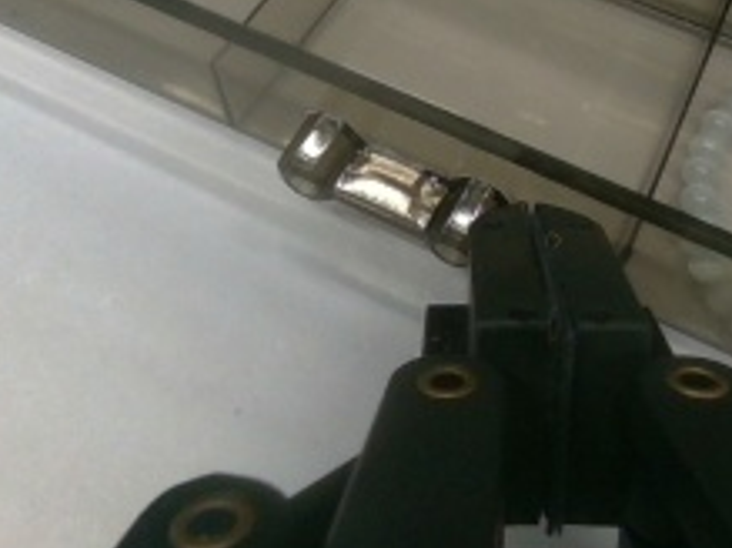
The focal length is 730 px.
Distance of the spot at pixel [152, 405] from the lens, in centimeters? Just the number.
11.4

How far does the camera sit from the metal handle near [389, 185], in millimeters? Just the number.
110

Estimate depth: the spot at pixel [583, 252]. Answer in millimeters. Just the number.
80

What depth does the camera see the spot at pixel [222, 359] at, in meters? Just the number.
0.117

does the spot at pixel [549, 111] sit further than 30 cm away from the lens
No

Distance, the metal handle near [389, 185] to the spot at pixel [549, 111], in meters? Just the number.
0.044

